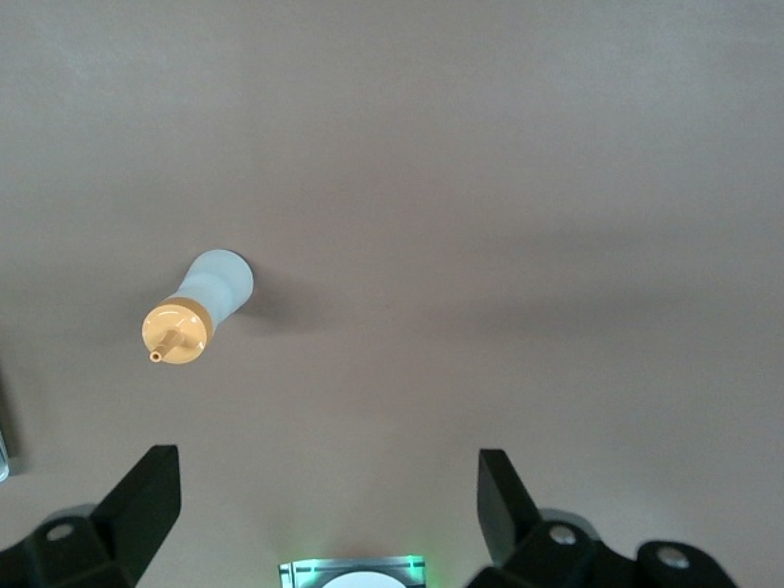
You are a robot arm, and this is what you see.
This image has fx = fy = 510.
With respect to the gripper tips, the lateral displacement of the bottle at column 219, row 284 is 12.7 centimetres to the left.
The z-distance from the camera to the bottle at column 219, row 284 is 48.6 centimetres.
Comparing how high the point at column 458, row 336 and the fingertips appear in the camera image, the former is higher.
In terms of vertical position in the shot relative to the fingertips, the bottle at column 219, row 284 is further up.
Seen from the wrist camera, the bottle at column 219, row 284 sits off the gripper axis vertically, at 1.2 centimetres up.
